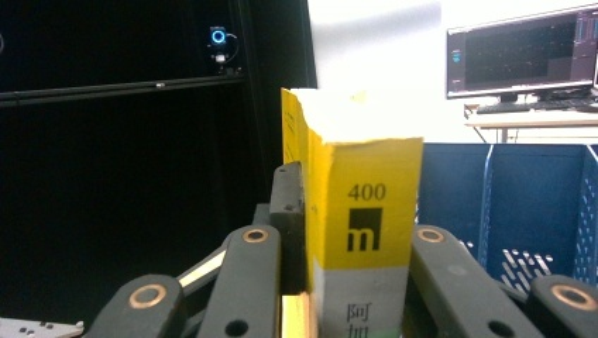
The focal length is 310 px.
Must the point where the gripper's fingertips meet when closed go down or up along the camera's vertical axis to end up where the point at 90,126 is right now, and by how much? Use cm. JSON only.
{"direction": "up", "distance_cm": 16.4}

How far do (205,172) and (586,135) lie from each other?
1882 millimetres

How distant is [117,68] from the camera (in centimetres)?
119.2

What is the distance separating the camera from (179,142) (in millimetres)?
1456

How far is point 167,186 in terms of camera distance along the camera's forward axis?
141.5 cm

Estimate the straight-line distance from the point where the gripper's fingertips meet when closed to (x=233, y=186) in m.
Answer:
1.676

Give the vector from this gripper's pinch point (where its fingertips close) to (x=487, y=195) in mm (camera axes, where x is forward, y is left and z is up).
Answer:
(215, -194, -22)

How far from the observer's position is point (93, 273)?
116.7 cm

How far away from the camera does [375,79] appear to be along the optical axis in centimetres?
182.5

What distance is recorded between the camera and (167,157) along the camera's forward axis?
1.405 metres

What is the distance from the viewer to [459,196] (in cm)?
39.6

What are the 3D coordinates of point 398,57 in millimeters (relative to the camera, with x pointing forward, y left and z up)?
(1735, -568, 634)

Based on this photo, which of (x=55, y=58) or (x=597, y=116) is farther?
(x=597, y=116)

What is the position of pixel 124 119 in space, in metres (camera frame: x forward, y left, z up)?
(1.228, 0.698, 0.200)

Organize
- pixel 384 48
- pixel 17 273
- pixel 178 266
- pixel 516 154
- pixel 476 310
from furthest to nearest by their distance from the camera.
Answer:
pixel 384 48 → pixel 178 266 → pixel 17 273 → pixel 516 154 → pixel 476 310

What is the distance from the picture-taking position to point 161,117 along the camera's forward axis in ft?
4.481

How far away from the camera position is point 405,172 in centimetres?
5.4

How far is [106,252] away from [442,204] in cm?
126.9

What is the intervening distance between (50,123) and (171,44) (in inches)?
23.95

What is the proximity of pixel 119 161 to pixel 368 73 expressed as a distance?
140.5 centimetres

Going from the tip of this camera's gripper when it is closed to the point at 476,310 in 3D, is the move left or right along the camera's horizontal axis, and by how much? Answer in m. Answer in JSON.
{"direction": "right", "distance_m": 0.022}

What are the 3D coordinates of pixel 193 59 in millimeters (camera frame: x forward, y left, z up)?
(1492, 510, 532)

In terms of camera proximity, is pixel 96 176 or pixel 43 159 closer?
pixel 43 159

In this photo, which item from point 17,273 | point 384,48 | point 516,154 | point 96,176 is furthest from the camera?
point 384,48

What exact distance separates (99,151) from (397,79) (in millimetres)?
1528

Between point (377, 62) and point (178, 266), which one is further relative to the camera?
point (377, 62)

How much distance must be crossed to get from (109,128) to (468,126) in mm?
1647
